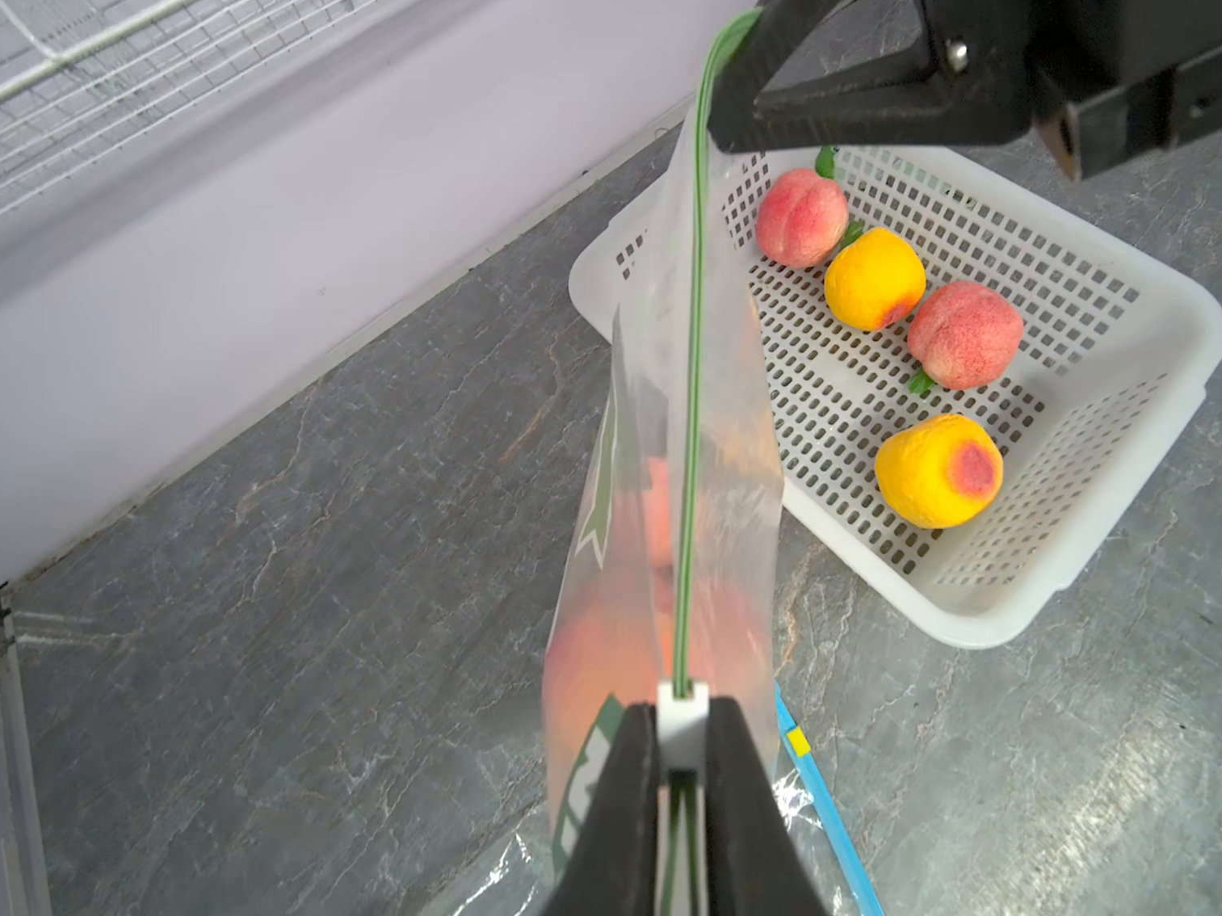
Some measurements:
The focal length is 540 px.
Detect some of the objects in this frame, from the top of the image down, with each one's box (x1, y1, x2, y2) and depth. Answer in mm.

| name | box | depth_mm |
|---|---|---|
| pink peach | [908, 281, 1024, 390] | 370 |
| yellow peach | [876, 414, 1003, 528] | 332 |
| blue pen | [776, 685, 884, 916] | 342 |

